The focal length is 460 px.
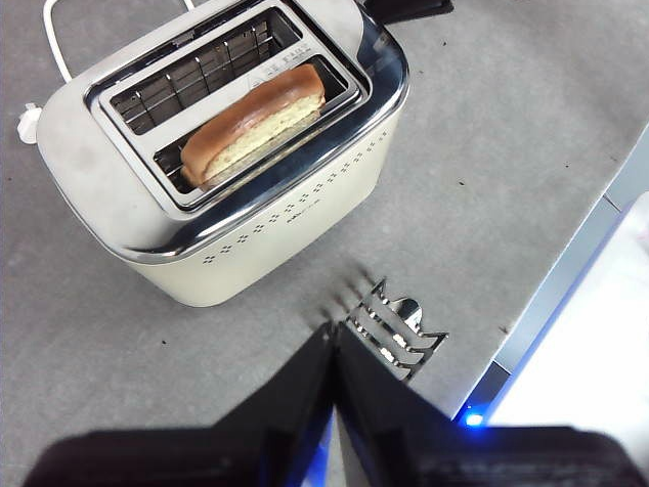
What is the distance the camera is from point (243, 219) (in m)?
0.306

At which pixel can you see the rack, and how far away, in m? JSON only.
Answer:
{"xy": [392, 329], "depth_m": 0.463}

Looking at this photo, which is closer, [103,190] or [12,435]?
[103,190]

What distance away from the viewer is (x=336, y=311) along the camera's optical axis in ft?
1.529

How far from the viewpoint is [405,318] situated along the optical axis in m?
0.468

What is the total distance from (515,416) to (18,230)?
0.524m

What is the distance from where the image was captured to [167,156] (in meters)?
0.312

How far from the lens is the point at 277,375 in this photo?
0.097m

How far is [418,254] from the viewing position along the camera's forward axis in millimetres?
490

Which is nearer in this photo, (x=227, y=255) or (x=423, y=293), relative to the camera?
(x=227, y=255)

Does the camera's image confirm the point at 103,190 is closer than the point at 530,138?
Yes

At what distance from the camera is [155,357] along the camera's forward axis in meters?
0.443

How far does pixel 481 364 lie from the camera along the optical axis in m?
0.458

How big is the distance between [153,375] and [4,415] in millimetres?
131

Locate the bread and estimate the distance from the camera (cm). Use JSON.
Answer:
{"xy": [254, 120], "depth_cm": 27.4}

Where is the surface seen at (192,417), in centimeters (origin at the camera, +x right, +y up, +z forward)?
(-12.0, -15.9, 42.8)

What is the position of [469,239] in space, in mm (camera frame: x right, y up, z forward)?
(156, 4, 498)

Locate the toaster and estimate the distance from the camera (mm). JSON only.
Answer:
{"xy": [295, 212], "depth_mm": 356}

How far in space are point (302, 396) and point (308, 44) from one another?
1.017 ft

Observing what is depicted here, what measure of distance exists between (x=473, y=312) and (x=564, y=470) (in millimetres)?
443
